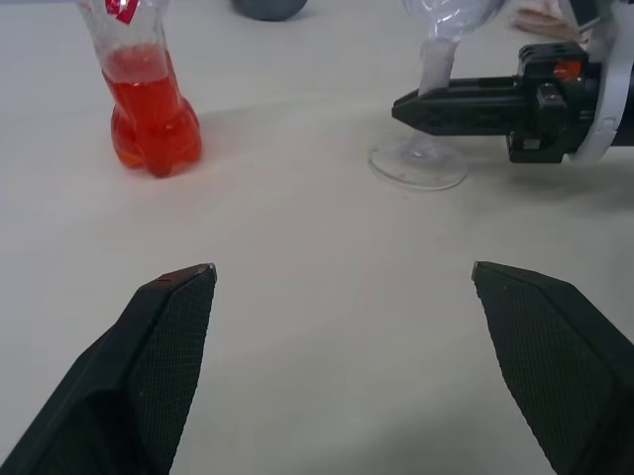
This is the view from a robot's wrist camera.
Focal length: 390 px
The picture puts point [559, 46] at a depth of 22 cm.
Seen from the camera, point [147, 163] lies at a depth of 25 cm.
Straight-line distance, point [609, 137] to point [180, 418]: 24 cm.
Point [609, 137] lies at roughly 20 cm from the camera.
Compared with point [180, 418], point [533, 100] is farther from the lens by 14 cm.
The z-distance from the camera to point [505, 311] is 9 cm.
